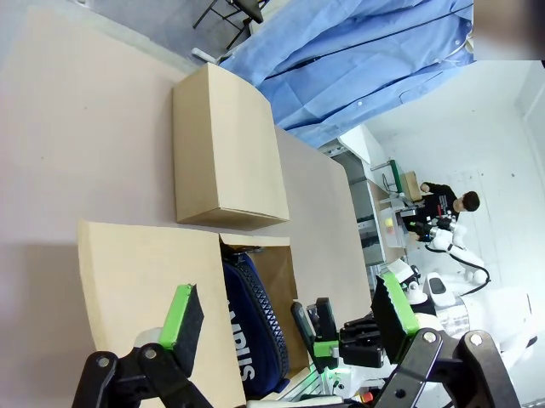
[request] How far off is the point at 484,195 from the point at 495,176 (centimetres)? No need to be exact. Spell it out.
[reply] Twenty-four centimetres
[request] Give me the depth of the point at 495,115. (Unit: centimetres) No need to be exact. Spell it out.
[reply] Two hundred seventy-two centimetres
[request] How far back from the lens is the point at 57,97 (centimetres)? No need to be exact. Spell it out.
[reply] Thirty centimetres
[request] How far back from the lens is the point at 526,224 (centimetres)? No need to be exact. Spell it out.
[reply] Two hundred forty-two centimetres
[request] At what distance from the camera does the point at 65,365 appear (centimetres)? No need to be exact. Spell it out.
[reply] Twenty-five centimetres
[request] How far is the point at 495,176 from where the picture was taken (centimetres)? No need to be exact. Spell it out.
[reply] Two hundred sixty-eight centimetres
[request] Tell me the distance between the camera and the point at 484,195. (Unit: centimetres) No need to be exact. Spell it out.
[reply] Two hundred seventy-three centimetres
